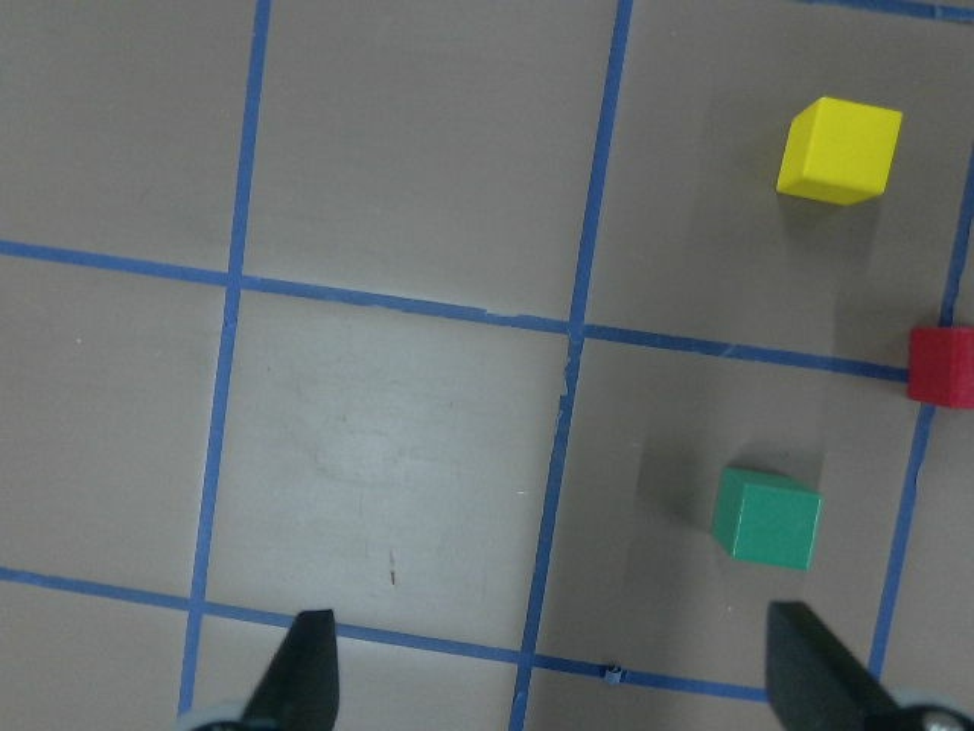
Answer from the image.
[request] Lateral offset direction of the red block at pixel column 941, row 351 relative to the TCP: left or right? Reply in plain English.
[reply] Aligning the TCP with the red block at pixel column 941, row 351 requires a shift to the right.
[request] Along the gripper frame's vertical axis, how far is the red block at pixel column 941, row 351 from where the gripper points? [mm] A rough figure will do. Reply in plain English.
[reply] Viewed through the wrist-mounted camera, the red block at pixel column 941, row 351 is displaced vertically from the gripper's boresight by 36 mm up.
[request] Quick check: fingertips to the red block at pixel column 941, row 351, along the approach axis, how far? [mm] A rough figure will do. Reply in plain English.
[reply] Along where the gripper points, the separation between its tips and the red block at pixel column 941, row 351 is 286 mm.
